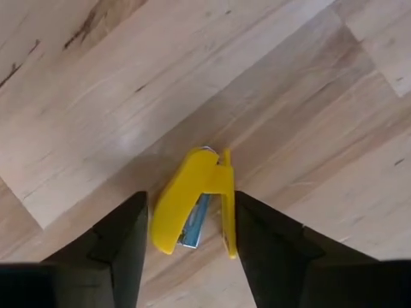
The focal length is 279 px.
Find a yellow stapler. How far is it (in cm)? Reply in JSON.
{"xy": [194, 200], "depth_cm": 10.4}
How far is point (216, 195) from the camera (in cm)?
11.1
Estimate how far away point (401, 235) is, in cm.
11.0
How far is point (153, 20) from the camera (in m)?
0.107
